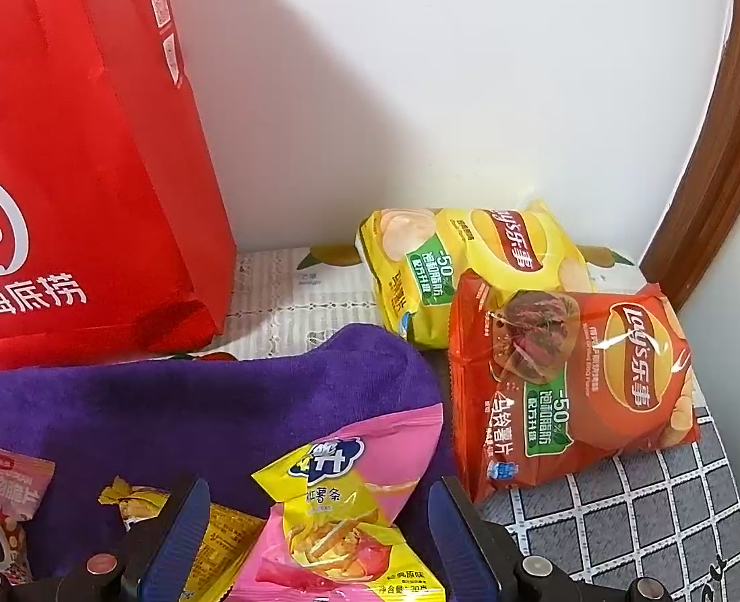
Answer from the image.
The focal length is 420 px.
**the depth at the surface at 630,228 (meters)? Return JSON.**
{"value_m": 0.399}

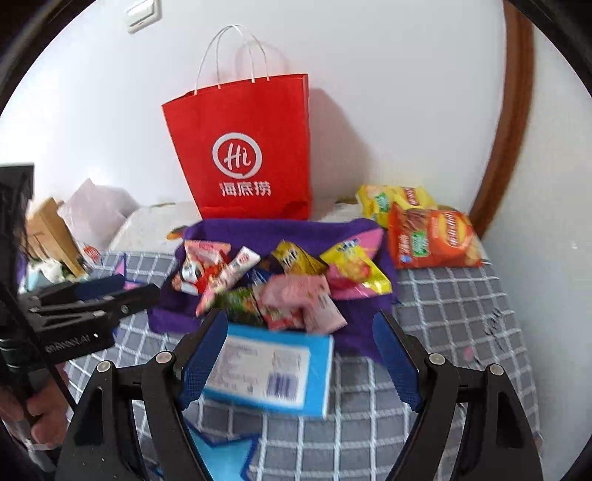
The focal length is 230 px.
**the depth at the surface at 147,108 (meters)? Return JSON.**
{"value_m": 0.346}

